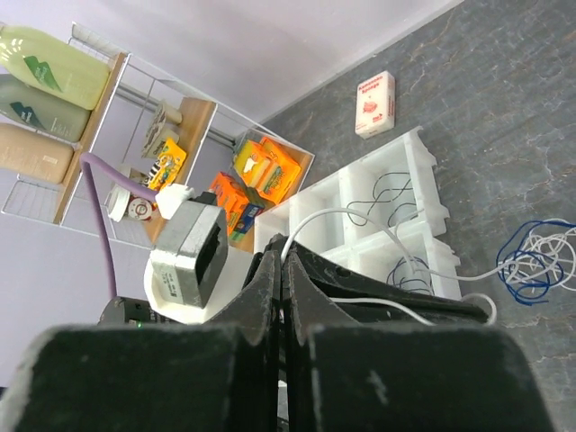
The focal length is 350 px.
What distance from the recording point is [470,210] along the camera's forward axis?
476 millimetres

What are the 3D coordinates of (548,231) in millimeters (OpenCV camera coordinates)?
(302, 17, 401)

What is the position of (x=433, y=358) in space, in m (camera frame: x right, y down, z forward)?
(0.013, 0.013, 0.032)

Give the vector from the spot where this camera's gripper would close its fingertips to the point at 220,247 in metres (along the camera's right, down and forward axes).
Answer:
(-0.034, -0.001, 0.044)

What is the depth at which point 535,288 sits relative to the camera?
39.4cm

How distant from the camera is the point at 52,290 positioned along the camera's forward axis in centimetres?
76.2

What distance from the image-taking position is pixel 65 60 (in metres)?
0.519

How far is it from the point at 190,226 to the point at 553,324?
1.326 ft

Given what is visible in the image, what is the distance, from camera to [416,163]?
0.479m

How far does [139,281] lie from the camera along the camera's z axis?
88.5cm

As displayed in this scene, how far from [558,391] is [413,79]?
0.672 metres

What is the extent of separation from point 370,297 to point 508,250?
31.8 centimetres

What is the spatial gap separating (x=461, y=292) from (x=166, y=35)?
763 millimetres

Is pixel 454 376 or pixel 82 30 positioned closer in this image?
pixel 454 376

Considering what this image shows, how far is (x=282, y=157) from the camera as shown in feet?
2.516

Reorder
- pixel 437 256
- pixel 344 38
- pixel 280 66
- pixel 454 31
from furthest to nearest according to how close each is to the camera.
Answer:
pixel 280 66 → pixel 344 38 → pixel 454 31 → pixel 437 256

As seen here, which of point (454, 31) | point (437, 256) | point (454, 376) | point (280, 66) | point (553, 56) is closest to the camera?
point (454, 376)

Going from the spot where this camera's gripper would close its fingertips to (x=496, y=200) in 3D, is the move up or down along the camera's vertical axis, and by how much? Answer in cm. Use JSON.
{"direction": "up", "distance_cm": 3.9}

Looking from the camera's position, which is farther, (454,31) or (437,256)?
(454,31)

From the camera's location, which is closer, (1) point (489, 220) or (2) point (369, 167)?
(1) point (489, 220)

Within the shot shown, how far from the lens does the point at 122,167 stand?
69.8 centimetres

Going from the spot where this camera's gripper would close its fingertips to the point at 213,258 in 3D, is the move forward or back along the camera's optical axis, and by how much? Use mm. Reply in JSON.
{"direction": "forward", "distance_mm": 36}

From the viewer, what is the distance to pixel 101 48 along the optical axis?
0.563 m

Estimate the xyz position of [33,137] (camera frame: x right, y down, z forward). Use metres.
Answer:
(-0.447, -0.140, 0.615)

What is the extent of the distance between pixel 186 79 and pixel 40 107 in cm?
39.4

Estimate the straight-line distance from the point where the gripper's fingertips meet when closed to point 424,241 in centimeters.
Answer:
33.0

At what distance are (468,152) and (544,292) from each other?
211 mm
